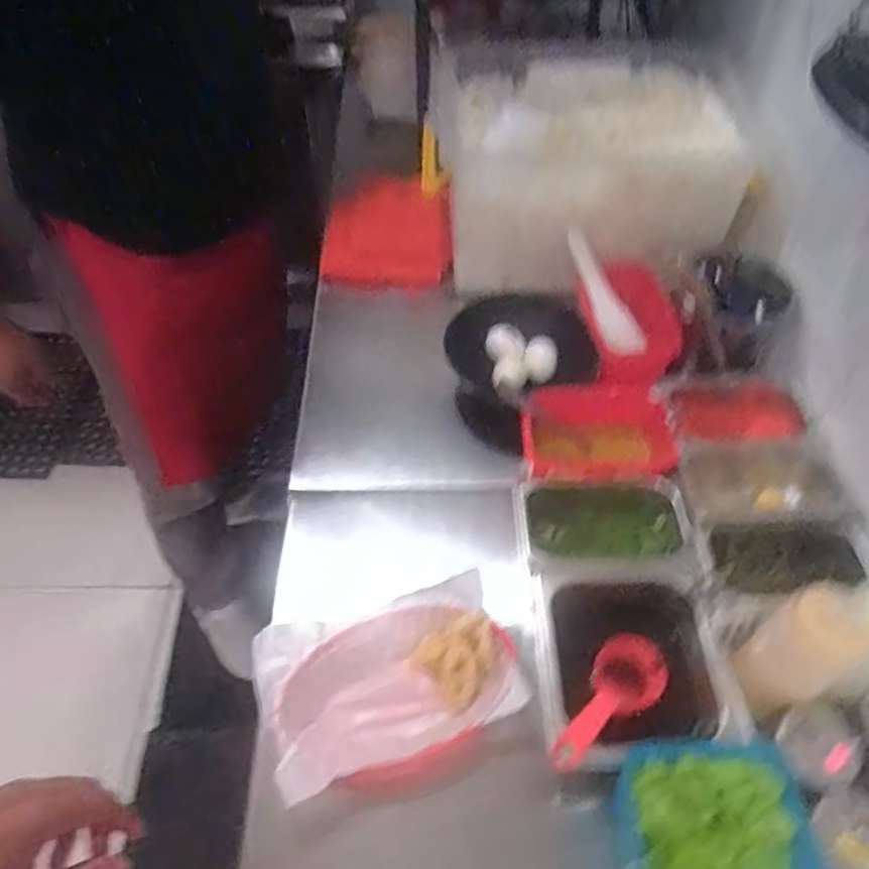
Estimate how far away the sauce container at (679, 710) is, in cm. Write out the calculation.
Opposite edges: (538, 696), (744, 698)
Real size ≈ 19.0 cm
Size in the image = √((744 − 538)² + (698 − 696)²) = 206 px
Focal length ≈ 710 px
Depth = focal length × real size ÷ size in the image = 710 × 19.0 ÷ 206 = 65.5 cm
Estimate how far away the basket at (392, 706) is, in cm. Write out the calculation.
Opposite edges: (260, 717), (515, 645)
Real size ≈ 24.2 cm
Size in the image = √((515 − 260)² + (717 − 645)²) = 265 px
Depth = focal length × real size ÷ size in the image = 710 × 24.2 ÷ 265 = 64.8 cm
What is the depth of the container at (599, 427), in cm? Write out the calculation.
Opposite edges: (520, 434), (675, 434)
Real size ≈ 17.1 cm
Size in the image = 675 − 520 = 155 px
Depth = focal length × real size ÷ size in the image = 710 × 17.1 ÷ 155 = 78.3 cm
